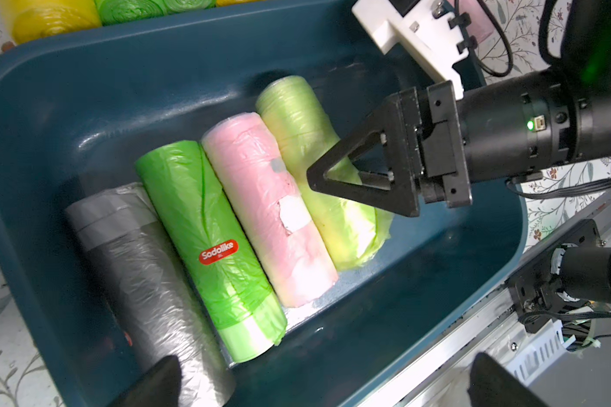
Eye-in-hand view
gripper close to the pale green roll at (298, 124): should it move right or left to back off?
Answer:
Right
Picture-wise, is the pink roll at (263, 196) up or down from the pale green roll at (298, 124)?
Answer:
Down
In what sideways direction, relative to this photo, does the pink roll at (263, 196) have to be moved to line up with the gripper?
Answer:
Right
